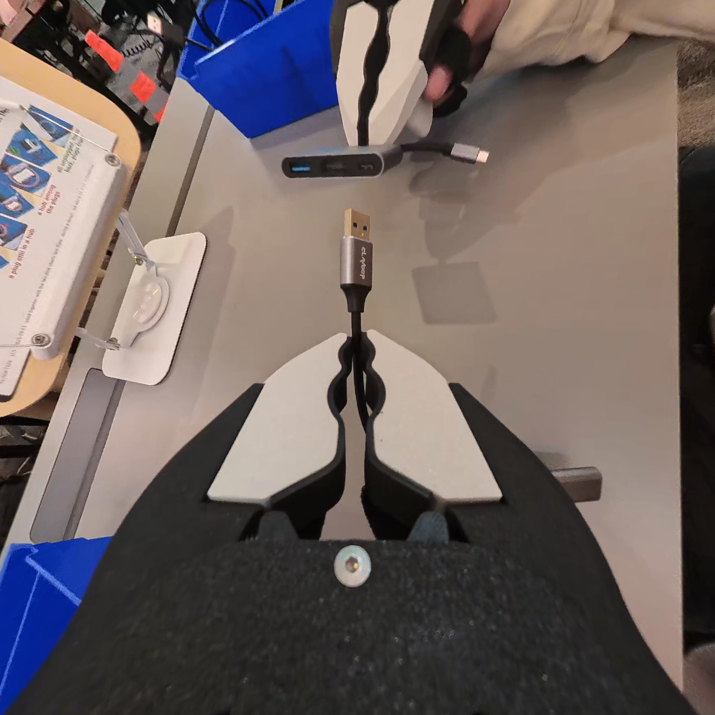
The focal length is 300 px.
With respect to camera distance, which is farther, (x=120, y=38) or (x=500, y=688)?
(x=120, y=38)

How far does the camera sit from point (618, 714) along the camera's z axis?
3.6cm

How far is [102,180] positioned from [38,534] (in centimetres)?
49.4

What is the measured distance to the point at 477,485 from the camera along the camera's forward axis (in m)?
0.065

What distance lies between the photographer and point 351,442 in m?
0.259

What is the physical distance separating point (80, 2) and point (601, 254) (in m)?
5.274

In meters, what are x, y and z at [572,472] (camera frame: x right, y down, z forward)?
(0.126, 0.067, 0.176)

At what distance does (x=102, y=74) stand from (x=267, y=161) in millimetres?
4738

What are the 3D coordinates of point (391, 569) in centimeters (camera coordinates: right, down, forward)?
(0.5, 3.4, 4.9)

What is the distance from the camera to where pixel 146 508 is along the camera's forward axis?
0.200 feet

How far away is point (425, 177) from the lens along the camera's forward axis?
0.961 ft

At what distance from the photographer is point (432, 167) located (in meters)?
0.292

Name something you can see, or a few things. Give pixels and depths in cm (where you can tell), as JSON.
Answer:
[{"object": "limp USB cable", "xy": [354, 321]}, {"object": "light hub", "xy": [333, 164], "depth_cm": 15.6}]

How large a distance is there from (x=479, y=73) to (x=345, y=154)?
20.3 cm

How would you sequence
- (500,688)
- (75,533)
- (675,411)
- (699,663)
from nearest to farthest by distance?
(500,688)
(675,411)
(699,663)
(75,533)

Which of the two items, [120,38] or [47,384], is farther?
[120,38]

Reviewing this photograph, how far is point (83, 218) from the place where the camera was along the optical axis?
0.287 m

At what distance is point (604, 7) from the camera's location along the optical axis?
0.702ft
